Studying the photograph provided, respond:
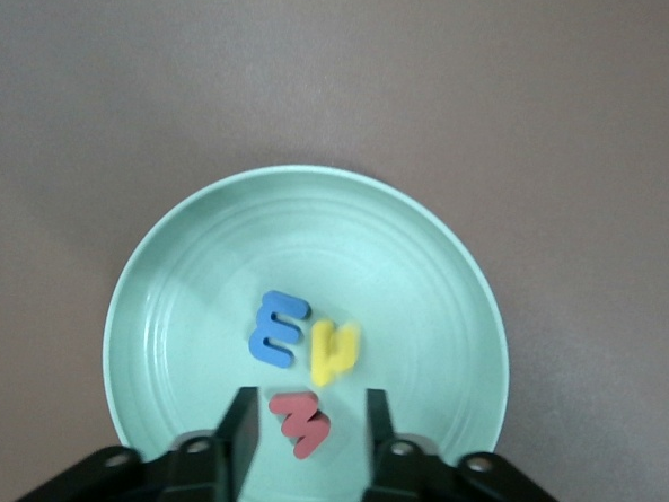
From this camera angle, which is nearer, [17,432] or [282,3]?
[282,3]

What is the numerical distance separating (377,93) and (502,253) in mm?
105

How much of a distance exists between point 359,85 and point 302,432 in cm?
18.4

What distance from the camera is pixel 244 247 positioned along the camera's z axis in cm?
23.2

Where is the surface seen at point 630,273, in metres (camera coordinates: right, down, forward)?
(0.151, 0.012, 0.219)

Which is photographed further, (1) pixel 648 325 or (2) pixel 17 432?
(2) pixel 17 432

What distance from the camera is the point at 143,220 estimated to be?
242 millimetres

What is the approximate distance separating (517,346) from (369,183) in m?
0.117

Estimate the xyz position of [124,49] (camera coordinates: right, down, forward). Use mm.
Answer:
(-113, -108, 236)

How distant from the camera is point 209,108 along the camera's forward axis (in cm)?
23.4

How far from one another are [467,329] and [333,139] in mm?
119

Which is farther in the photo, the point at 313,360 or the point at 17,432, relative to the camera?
the point at 17,432

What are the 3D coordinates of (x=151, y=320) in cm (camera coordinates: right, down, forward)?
(-9.8, 3.8, 23.4)

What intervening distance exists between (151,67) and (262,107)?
6.4cm

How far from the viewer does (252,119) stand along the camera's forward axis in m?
0.233

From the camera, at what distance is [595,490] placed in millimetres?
228

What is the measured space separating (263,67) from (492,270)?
16.0 cm

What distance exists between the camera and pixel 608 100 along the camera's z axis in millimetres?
215

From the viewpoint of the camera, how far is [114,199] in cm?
24.3

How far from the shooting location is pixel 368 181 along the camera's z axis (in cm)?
20.0

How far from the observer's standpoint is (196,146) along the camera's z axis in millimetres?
236
